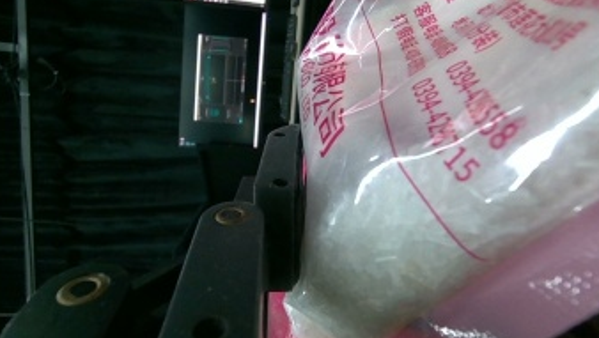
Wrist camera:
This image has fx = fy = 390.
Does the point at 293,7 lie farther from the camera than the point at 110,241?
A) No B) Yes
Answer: A) No
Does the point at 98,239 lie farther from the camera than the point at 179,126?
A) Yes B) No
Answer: A) Yes
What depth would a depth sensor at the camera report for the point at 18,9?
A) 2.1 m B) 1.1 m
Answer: A) 2.1 m
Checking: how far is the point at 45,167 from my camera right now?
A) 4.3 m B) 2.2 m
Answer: B) 2.2 m
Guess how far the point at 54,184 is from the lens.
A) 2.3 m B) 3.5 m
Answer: A) 2.3 m
